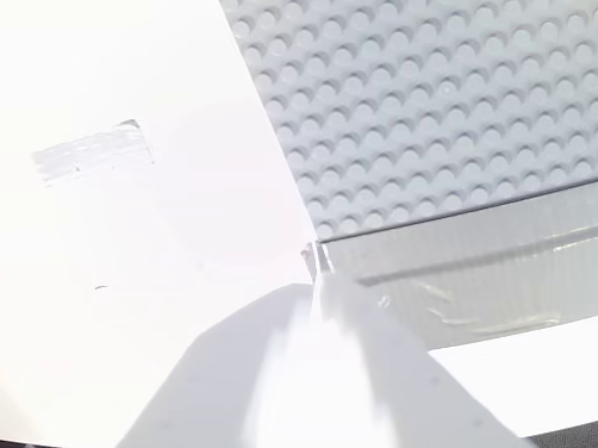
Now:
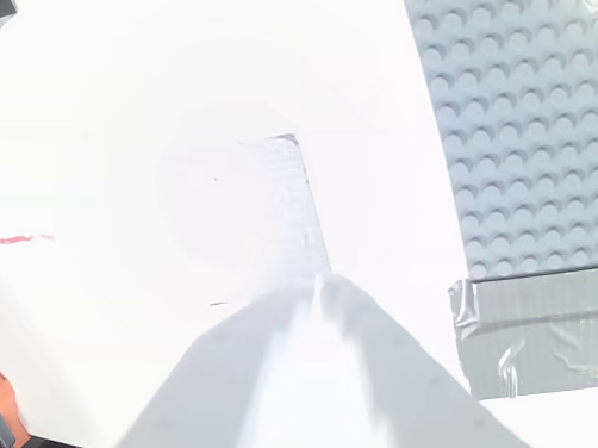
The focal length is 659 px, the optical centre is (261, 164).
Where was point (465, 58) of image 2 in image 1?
[272, 26]
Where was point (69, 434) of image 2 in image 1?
[10, 430]
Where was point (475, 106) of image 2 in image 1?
[290, 70]
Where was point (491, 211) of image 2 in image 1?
[324, 170]
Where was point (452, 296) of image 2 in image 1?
[306, 258]
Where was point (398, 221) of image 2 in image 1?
[239, 189]
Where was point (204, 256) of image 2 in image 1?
[81, 242]
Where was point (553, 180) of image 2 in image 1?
[381, 133]
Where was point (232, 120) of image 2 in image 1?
[82, 113]
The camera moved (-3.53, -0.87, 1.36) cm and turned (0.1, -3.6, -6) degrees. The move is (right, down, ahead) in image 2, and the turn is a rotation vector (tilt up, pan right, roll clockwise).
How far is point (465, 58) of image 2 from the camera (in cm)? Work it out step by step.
Same point in image 1: (272, 26)
Lens distortion: too large to triangulate
Estimated depth ≈ 16.2 cm
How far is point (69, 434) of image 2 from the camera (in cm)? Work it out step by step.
Same point in image 1: (10, 430)
Lens distortion: too large to triangulate
Estimated depth ≈ 31.8 cm
